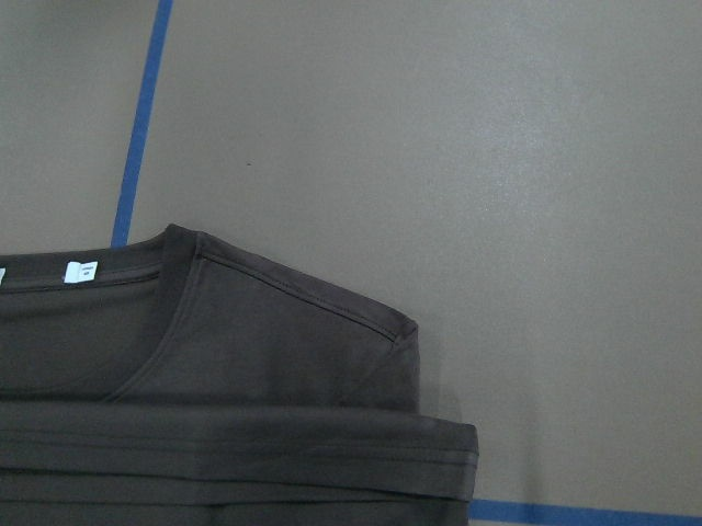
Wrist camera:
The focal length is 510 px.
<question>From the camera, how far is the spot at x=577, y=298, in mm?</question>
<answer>283 millimeters.</answer>
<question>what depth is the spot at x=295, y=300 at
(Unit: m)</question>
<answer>0.292 meters.</answer>
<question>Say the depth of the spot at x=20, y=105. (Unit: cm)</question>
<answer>33.8 centimeters.</answer>
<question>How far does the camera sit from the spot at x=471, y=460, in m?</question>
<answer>0.263 meters.</answer>
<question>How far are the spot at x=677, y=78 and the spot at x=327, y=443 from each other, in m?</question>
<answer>0.304 meters.</answer>
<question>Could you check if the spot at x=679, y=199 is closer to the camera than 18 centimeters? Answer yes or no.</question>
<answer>No.</answer>
